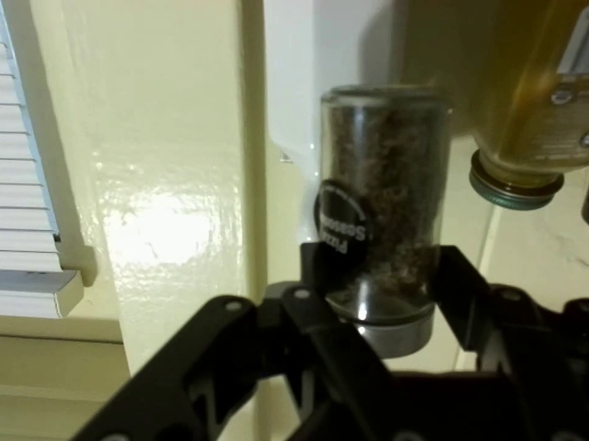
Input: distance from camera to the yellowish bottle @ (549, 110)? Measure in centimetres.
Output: 17.6 cm
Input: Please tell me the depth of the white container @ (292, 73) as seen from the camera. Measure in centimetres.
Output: 18.0 cm
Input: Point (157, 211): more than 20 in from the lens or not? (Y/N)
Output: N
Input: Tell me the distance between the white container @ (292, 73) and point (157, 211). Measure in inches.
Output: 4.6 in
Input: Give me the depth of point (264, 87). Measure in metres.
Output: 0.223 m
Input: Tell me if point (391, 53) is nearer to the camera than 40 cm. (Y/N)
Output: Y
